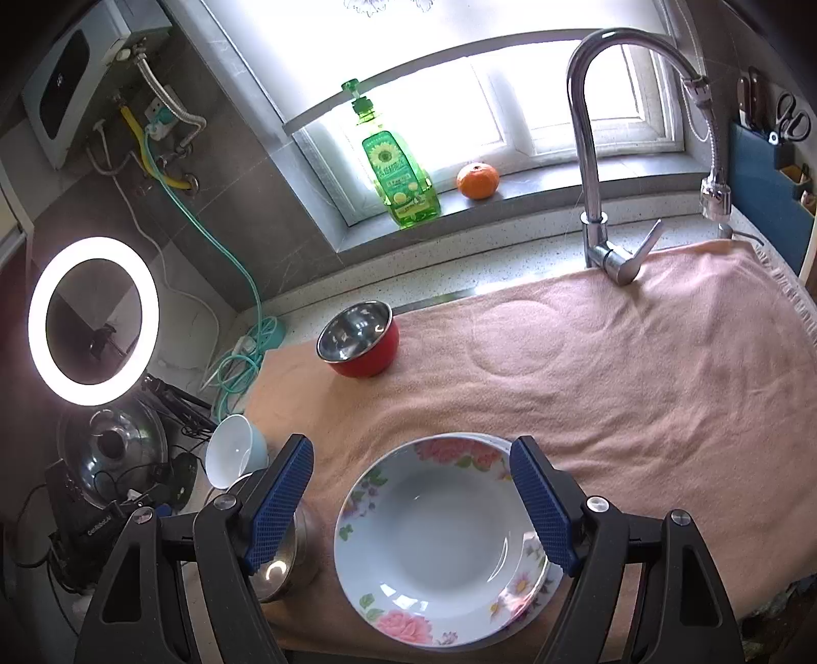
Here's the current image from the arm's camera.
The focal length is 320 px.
Would the left arm have the shorter reach to the pink towel seen at <670, 390>, if arms stood at the photo's left and right edges?
no
For the part of the pink towel seen at <670, 390> to be kept by the crop, which half of the frame should be trimmed off, left or right?
left
If they were matching objects, which would take up fewer pixels in this wrist-camera shot, the green bottle seen at <407, 192> or the tap?
the green bottle
If a tracker's offset is estimated x minus true x (rightward positive), and it put the estimate on the tap when the truth was the green bottle seen at <407, 192>, is the offset positive or negative?
positive
To make the green bottle seen at <407, 192>'s bounding box enclose the tap as well, do you extend it on the right or left side?
right
